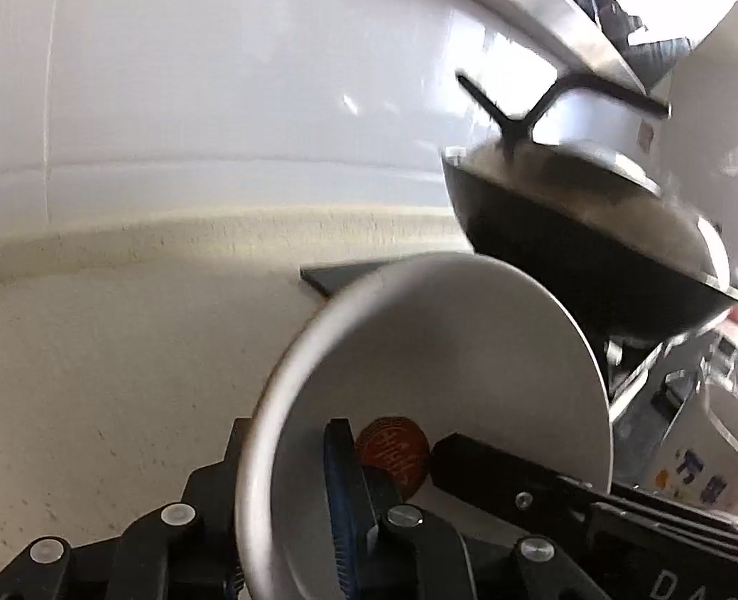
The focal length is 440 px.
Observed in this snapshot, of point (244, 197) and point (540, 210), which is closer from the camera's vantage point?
point (540, 210)

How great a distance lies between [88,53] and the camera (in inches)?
9.54

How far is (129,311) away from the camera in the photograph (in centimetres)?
28.5

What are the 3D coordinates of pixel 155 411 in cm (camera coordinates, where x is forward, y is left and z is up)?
(21.5, 11.7, -6.3)

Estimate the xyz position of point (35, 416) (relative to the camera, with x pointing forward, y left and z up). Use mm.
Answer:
(180, 179, -64)

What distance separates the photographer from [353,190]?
491 millimetres

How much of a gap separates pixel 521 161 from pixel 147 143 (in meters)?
0.291

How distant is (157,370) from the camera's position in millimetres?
244

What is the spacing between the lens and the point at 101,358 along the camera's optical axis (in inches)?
9.29

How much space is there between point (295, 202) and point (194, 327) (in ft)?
0.658

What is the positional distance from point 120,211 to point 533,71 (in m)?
0.635

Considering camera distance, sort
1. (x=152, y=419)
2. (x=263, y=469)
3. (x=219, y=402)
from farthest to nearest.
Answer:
(x=219, y=402), (x=152, y=419), (x=263, y=469)

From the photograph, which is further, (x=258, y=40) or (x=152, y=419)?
(x=258, y=40)

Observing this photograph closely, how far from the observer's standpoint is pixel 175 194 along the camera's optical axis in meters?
0.353

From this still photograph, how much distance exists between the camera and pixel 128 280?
0.320 metres

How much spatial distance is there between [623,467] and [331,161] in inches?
15.86

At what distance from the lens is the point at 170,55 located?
0.288 meters

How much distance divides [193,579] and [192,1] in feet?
1.242

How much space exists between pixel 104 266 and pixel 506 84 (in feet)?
1.925

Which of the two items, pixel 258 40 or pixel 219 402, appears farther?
pixel 258 40

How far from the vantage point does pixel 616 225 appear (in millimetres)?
223

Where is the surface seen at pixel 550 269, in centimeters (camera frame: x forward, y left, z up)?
(26.0, -11.6, 1.9)

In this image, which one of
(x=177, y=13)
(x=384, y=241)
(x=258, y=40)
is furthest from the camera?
(x=384, y=241)
